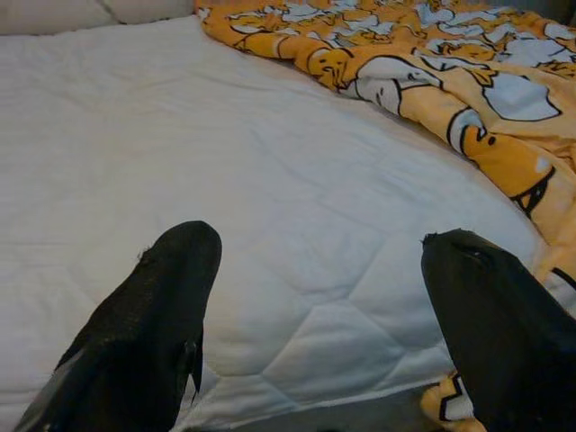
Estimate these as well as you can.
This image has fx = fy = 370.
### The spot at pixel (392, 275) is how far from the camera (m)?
Estimated at 0.367 m.

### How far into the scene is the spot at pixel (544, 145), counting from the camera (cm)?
I'd say 45.2 cm.

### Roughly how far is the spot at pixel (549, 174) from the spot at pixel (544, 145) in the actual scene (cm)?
It's about 7.4 cm.

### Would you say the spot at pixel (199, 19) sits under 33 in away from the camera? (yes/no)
No.

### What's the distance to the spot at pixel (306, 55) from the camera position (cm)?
Looks like 69.2 cm.

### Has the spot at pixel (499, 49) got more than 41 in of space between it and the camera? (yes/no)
No.

